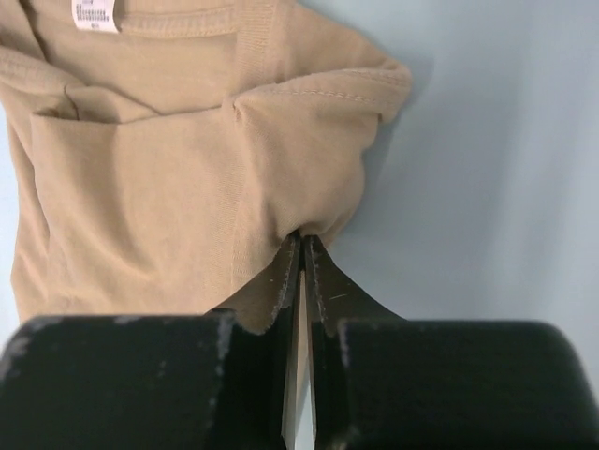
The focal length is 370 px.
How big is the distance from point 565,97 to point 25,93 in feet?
1.032

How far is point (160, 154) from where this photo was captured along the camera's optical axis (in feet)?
0.703

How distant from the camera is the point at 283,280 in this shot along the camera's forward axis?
10.3 centimetres

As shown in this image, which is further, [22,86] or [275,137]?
[22,86]

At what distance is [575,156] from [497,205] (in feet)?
0.107

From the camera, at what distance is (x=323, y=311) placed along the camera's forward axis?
0.264ft

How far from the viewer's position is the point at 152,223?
223 mm

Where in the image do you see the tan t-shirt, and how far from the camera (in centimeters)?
(178, 178), 20.9 centimeters

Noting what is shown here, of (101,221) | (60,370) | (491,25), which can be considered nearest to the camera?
(60,370)

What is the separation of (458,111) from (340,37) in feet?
0.213

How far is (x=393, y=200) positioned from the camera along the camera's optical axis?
162 millimetres

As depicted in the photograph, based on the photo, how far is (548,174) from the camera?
13.4 centimetres

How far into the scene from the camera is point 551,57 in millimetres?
132

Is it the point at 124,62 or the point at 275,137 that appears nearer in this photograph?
the point at 275,137

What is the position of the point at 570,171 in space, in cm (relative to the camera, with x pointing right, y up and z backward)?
(10.7, 2.2, -13.1)

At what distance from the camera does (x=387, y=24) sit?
15.8 cm

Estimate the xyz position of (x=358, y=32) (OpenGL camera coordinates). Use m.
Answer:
(0.031, 0.092, -0.164)

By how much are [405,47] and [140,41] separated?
15.4 centimetres
